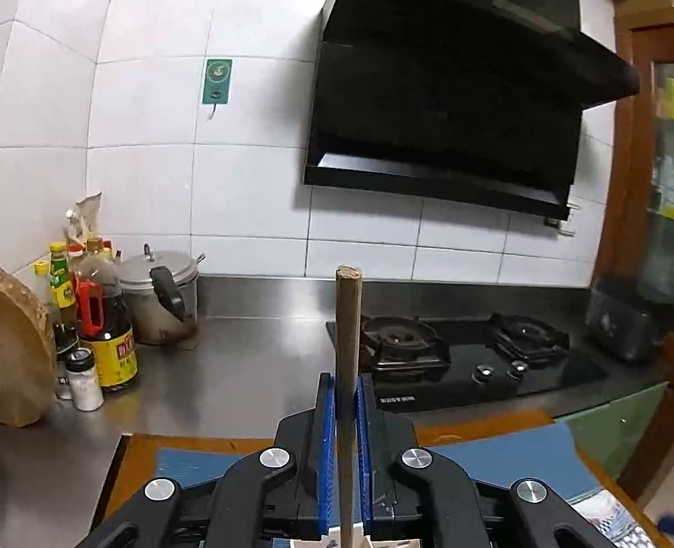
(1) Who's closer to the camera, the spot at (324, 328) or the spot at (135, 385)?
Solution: The spot at (135, 385)
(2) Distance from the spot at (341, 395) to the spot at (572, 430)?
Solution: 93.4 cm
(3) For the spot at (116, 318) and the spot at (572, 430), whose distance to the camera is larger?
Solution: The spot at (572, 430)
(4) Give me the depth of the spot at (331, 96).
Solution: 86.1 cm
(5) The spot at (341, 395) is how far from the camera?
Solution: 11.3 cm
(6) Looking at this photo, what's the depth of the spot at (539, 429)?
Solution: 54.4 cm
